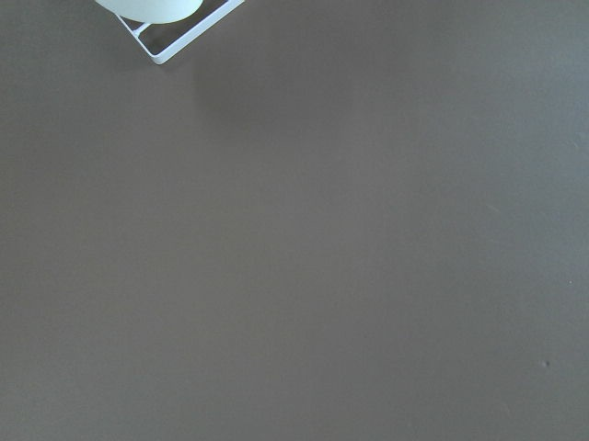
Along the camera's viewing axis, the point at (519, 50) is 36.1 cm out.
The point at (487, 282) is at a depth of 35.3 cm.
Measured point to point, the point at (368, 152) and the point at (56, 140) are 24.6 cm apart.
